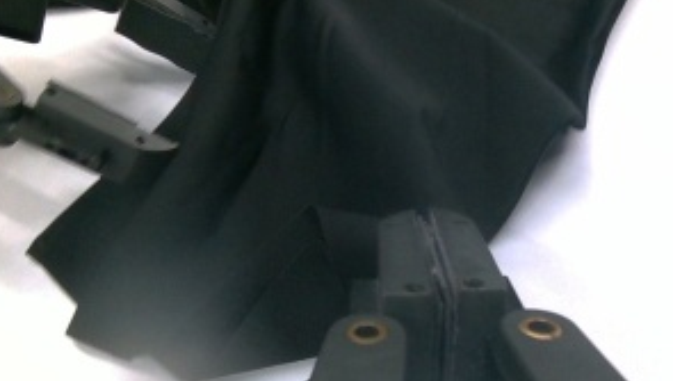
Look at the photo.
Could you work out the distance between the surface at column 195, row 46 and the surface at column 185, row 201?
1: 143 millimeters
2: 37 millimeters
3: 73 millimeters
3
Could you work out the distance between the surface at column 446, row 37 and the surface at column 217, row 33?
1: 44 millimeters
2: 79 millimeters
2
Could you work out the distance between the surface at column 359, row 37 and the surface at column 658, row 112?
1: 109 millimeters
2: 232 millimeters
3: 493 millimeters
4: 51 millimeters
1
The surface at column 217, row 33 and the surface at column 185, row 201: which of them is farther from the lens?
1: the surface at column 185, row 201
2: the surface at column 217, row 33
2
